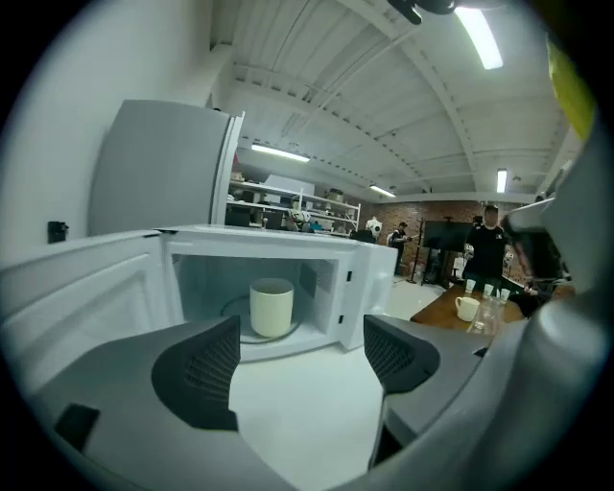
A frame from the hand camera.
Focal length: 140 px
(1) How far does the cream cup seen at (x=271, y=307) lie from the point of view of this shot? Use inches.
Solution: 9.8 in
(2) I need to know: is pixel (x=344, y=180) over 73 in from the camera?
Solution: yes
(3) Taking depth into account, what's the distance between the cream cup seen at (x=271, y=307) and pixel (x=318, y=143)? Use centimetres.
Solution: 345.5 cm
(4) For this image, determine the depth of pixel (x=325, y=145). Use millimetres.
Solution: 2811 mm
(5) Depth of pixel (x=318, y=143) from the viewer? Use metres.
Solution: 2.767 m
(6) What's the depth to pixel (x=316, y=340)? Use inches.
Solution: 11.0 in
